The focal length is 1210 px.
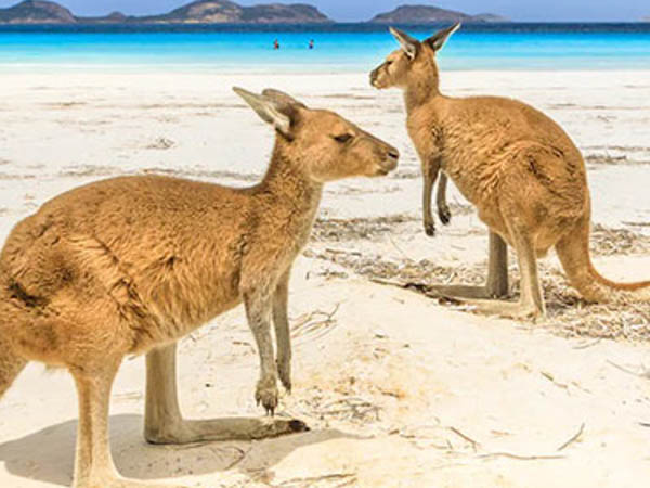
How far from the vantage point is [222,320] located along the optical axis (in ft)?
16.0

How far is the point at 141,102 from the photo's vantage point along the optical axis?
59.1 ft

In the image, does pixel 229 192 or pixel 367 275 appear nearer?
pixel 229 192

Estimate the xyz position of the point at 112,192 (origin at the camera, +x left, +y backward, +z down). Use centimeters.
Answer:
(52, -294, -13)

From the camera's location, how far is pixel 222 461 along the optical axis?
336 cm

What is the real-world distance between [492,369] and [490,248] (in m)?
1.18

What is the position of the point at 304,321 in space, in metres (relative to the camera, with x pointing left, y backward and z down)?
(0.08, -4.72, 0.30)

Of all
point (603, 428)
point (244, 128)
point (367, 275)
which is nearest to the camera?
point (603, 428)

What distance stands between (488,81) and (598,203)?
16.7 metres

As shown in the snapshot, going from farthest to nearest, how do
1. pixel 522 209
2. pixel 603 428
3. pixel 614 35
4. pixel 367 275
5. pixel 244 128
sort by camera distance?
pixel 614 35, pixel 244 128, pixel 367 275, pixel 522 209, pixel 603 428

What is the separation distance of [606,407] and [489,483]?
77cm

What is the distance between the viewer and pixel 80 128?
13858 millimetres

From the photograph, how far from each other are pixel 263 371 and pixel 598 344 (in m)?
1.95

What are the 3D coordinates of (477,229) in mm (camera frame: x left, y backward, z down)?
(-931, -7452, -89)

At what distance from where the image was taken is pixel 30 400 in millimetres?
3907

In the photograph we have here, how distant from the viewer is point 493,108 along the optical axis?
499 centimetres

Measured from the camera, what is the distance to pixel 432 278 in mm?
5877

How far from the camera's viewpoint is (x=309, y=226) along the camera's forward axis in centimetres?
311

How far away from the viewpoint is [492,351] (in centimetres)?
440

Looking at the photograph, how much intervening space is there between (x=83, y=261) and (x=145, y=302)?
0.56 ft

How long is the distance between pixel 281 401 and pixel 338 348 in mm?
543

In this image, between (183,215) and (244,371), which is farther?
(244,371)

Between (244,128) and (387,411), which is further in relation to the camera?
(244,128)
